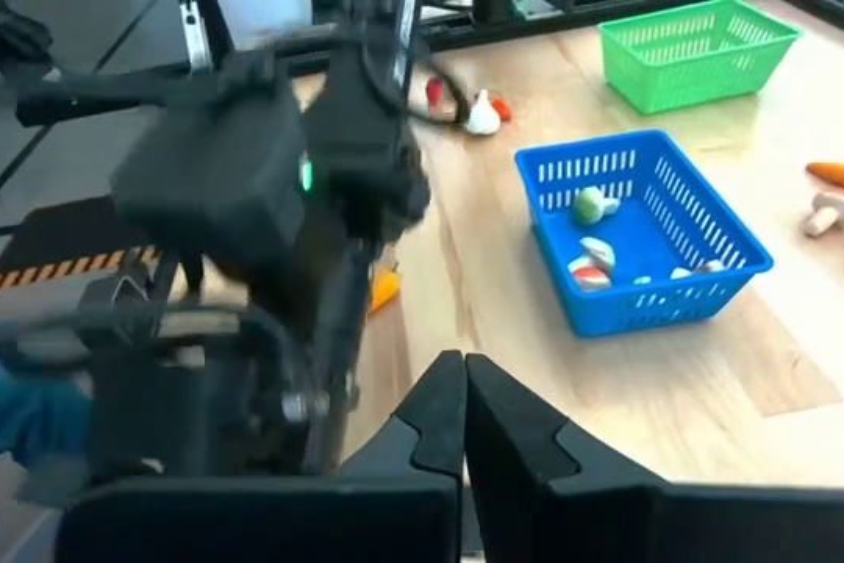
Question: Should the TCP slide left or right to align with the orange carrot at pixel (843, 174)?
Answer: right

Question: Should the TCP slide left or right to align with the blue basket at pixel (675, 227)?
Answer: right

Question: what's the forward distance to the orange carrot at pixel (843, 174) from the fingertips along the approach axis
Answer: 0.301 m

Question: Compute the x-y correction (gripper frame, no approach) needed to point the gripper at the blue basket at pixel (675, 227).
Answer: 0.171 m right, then 0.032 m down

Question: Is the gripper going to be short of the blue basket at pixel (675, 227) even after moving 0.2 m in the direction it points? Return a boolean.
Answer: true

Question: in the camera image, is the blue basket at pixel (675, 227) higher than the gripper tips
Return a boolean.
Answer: true

